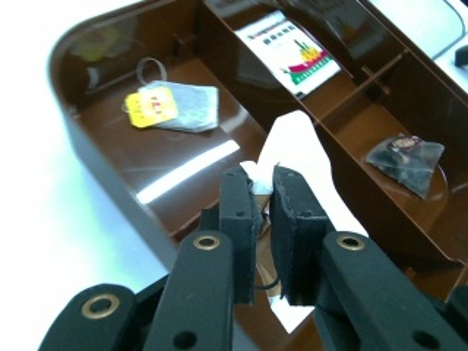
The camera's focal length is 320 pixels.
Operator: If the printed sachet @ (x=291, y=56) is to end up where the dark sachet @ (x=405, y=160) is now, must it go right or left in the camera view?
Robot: right
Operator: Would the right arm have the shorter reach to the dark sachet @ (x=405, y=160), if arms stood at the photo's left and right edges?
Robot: yes
